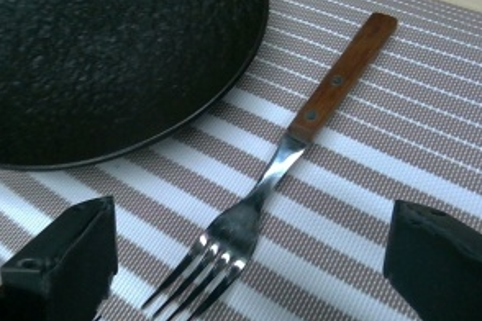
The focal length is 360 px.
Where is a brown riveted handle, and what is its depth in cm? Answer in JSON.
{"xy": [359, 54], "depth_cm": 19.3}
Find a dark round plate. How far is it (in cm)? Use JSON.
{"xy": [53, 79], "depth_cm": 20.7}
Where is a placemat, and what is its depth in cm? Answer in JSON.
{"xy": [427, 138], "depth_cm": 17.9}
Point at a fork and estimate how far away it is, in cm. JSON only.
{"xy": [220, 253], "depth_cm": 16.2}
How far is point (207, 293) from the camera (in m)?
0.15
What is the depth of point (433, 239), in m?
0.08
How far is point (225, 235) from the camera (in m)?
0.17
